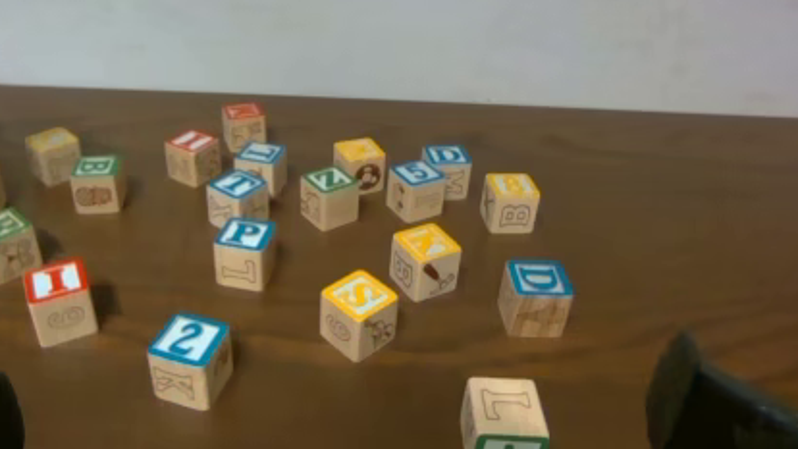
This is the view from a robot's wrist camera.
For a 9.9 cm opening, is the yellow-faced cube at (357,301) narrow enough? -> yes
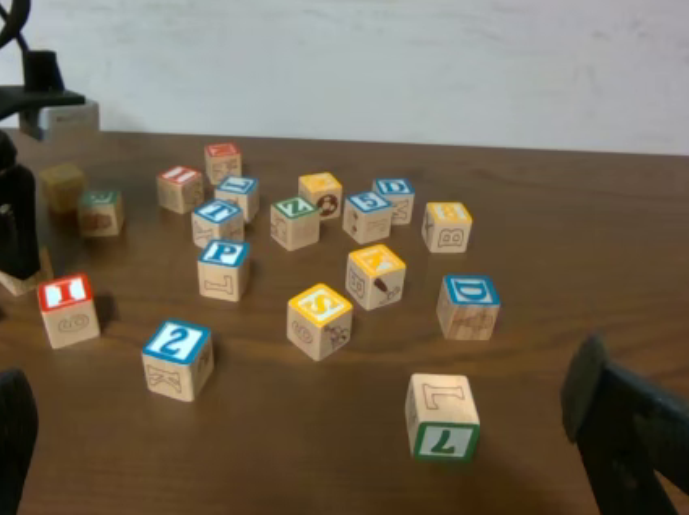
For a 3 cm opening, is the yellow-topped cube at (318,310) narrow enough? -> no
